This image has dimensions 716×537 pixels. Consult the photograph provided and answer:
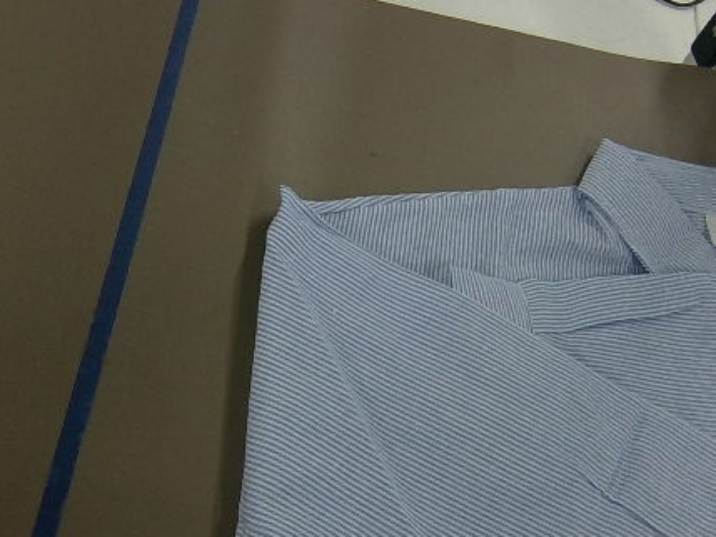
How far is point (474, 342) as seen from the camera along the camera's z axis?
0.40 metres

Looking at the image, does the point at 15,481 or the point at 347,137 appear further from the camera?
the point at 347,137

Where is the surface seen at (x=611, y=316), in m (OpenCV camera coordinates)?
(0.139, 0.026, 0.421)

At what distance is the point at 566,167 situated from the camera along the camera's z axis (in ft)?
1.53

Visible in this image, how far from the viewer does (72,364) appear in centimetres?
36.4

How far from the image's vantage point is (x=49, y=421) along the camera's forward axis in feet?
1.15

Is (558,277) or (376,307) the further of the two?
(558,277)

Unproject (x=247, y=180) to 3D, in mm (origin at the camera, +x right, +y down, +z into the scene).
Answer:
(-60, -47, 425)

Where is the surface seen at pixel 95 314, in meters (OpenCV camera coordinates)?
(-0.126, 0.022, 0.376)

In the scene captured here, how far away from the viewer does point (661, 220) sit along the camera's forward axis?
451mm

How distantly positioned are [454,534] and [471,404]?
0.06 metres

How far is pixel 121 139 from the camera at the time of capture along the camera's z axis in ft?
1.39

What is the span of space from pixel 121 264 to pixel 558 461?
238 mm

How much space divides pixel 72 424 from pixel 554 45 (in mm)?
371

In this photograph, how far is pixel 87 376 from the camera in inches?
14.25

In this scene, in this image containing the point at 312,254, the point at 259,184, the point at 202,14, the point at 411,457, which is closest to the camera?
the point at 411,457

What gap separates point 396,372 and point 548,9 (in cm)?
42.3

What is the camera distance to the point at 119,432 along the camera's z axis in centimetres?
35.3

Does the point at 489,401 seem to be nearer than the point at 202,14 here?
Yes

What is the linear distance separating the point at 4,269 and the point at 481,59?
0.30 m

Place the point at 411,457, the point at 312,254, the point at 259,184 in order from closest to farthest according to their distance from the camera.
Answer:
the point at 411,457
the point at 312,254
the point at 259,184

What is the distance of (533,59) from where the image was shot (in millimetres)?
502

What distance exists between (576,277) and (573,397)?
0.07 meters
